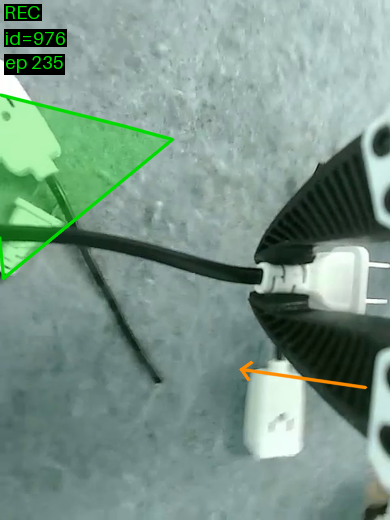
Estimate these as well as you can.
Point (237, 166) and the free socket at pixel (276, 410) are 14.9 cm apart.
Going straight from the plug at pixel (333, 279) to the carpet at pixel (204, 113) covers 14.3 cm.
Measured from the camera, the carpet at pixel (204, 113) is 22.1 cm away.
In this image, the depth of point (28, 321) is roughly 20.0 cm.
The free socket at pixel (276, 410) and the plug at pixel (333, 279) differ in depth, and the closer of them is the plug.
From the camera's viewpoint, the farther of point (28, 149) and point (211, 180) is point (211, 180).
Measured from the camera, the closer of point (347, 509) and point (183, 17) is point (183, 17).
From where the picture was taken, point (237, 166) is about 22.7 cm away.
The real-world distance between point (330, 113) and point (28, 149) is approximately 18.8 cm.
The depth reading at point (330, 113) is 24.3 cm.
